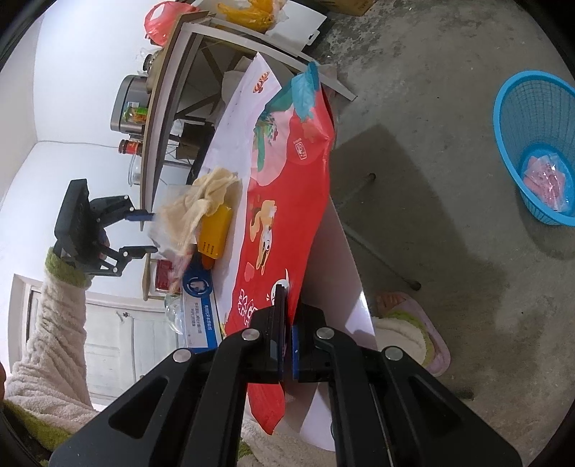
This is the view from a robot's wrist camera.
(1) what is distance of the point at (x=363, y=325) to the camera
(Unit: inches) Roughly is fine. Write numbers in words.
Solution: three inches
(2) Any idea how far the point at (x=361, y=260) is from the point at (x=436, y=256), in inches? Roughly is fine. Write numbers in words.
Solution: ten inches
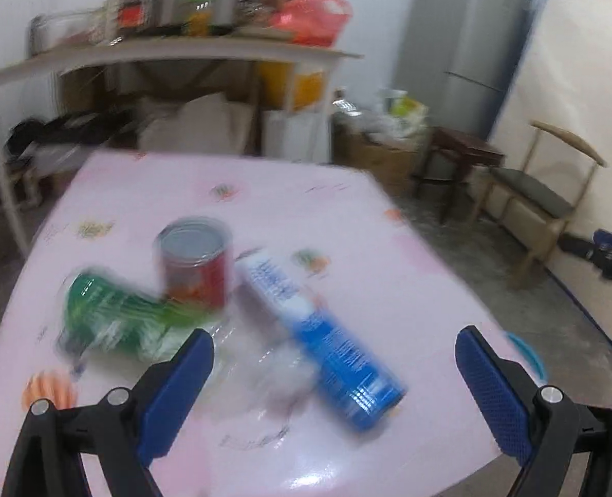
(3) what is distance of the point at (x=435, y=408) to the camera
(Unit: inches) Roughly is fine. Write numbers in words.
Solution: ten inches
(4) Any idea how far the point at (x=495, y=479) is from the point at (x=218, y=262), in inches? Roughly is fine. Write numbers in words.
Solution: thirty-four inches
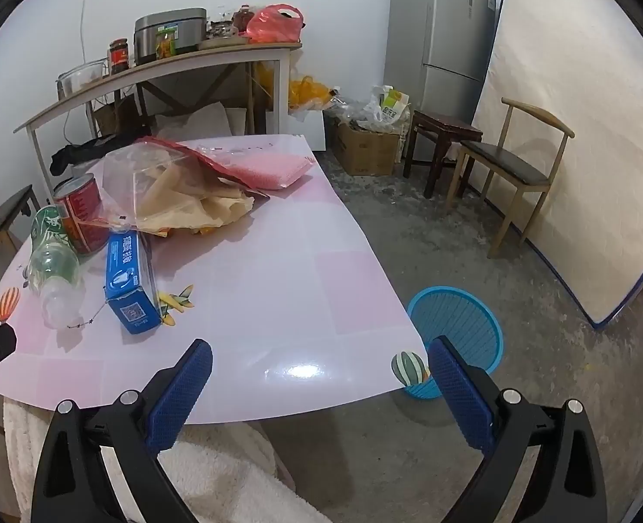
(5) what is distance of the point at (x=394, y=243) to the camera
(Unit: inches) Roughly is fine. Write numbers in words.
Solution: forty-two inches
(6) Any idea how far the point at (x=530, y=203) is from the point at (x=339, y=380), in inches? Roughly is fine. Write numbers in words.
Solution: sixty inches
